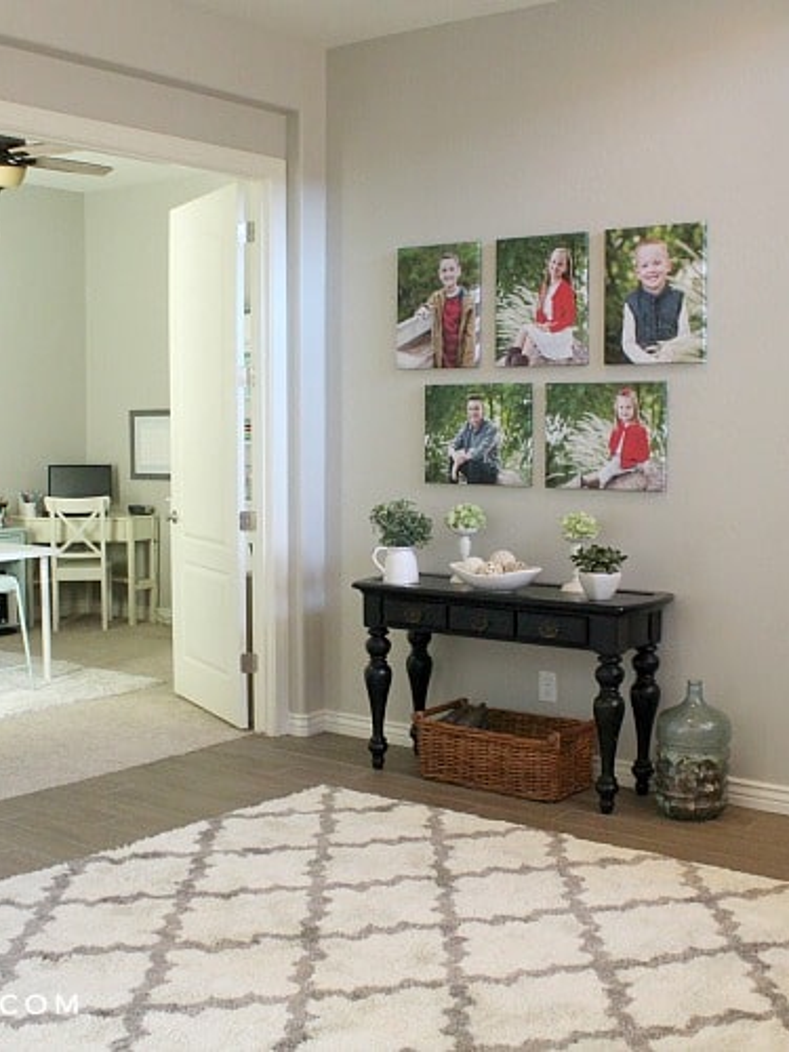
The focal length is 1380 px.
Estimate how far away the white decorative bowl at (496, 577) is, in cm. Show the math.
Edge pixels: (451, 567), (540, 572)
True size ~ 31.9 cm
Apparent size = sqrt((540 - 451)**2 + (572 - 567)**2) = 89 px
Depth = focal length * true size / apparent size = 1380 * 31.9 / 89 = 494.6 cm
